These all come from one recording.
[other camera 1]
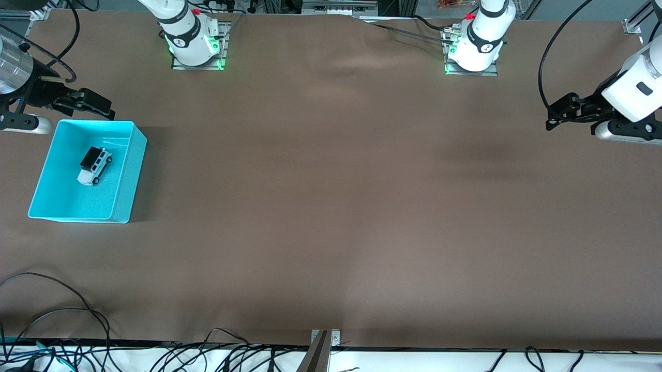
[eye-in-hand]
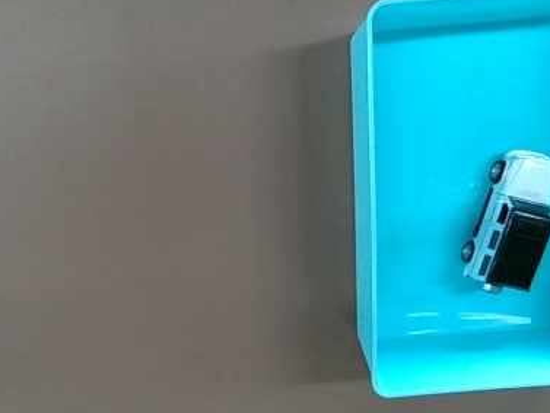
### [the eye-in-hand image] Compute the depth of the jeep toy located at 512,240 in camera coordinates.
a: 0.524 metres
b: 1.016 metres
a

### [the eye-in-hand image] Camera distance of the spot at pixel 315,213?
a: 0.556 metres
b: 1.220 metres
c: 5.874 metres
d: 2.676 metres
a

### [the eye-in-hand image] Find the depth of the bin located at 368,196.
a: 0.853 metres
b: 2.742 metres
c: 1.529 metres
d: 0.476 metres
d

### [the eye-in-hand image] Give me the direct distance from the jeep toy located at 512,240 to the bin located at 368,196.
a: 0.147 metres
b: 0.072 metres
a

